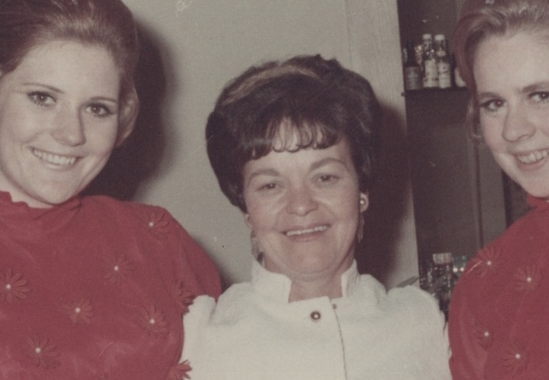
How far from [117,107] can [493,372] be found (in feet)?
2.86

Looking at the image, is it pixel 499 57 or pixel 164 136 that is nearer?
pixel 499 57

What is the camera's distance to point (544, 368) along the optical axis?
1.64 metres

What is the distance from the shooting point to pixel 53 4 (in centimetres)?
175

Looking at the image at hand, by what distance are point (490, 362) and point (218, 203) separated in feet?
4.27

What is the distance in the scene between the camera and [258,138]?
191 centimetres

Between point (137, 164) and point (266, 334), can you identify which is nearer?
point (266, 334)

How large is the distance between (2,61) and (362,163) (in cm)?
74

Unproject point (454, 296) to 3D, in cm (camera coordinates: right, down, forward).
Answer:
(37, 22, 190)

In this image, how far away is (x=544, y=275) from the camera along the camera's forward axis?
5.70 feet

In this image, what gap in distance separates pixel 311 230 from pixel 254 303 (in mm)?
190

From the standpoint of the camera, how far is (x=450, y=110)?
3.45 metres

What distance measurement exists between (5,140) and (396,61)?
1549mm

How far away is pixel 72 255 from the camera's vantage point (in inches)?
70.5

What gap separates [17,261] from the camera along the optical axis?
173 cm

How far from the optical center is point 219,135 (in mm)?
1995

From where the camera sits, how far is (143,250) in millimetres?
1907

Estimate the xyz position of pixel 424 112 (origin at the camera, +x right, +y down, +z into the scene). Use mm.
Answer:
(549, -280, 3449)

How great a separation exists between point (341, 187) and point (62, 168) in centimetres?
55

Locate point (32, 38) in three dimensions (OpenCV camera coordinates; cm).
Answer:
(-44, -27, 173)
